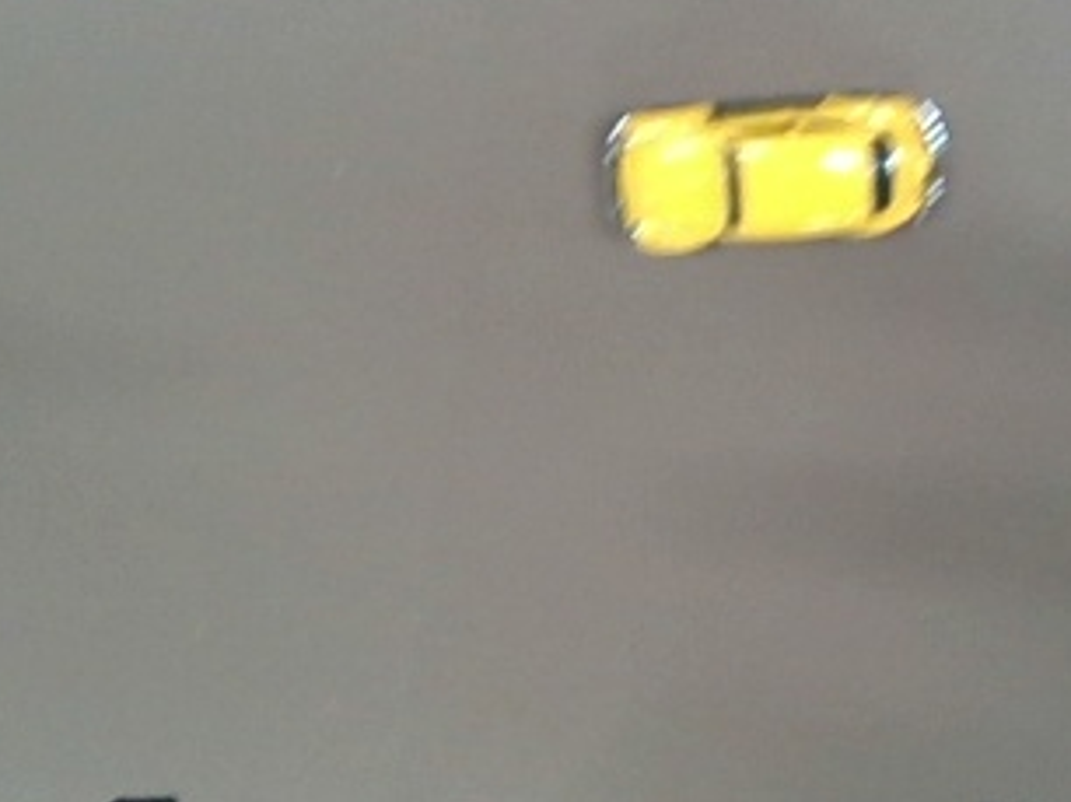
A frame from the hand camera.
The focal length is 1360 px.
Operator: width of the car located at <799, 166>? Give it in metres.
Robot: Maybe 0.048 m.
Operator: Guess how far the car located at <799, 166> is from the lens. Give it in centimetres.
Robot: Looks like 43.7 cm.
